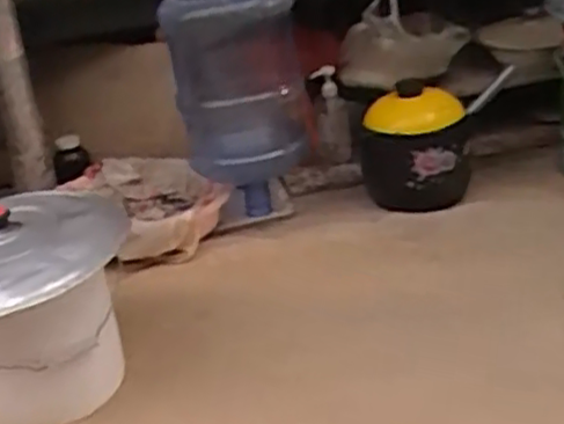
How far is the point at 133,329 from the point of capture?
1336mm

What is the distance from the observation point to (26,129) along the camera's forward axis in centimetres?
176.9

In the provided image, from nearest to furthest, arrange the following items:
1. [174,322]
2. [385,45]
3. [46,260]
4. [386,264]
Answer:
[46,260] → [174,322] → [386,264] → [385,45]

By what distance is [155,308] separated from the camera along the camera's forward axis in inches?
53.89

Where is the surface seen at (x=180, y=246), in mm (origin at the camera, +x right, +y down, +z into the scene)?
(-203, 68, 1542)

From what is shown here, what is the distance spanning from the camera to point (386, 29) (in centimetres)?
185.9

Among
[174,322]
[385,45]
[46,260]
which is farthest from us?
[385,45]

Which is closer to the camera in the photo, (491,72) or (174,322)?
(174,322)

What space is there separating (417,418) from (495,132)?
966mm

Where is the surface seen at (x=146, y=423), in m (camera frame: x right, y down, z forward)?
(-0.198, 0.308, 1.129)

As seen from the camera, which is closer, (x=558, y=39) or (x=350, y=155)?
(x=558, y=39)

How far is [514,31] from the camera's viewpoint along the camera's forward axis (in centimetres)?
191.4

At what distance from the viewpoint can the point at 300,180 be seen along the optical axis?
6.053ft

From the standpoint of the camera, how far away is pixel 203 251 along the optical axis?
162.5cm

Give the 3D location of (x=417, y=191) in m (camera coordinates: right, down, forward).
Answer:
(0.274, -0.041, 1.591)

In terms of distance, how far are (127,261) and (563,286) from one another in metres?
0.814

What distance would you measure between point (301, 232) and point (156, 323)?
432 millimetres

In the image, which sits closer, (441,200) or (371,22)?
(441,200)

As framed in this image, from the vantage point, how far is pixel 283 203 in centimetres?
172.8

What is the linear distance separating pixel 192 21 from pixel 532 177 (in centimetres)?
77.8

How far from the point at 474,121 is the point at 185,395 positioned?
99.1 centimetres

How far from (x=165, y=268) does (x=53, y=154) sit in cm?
50.4

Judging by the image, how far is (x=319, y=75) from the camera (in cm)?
194.2
